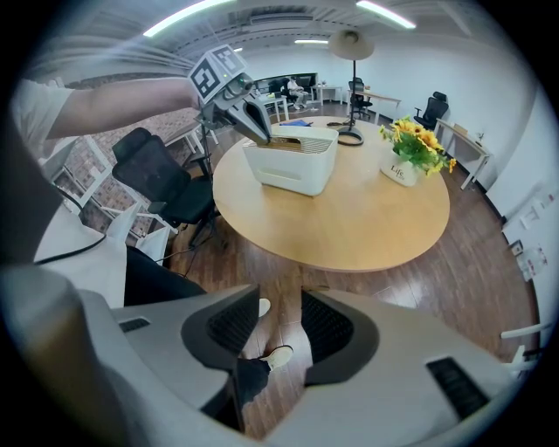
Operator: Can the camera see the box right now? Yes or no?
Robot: Yes
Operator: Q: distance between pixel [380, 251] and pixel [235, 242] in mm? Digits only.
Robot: 1093
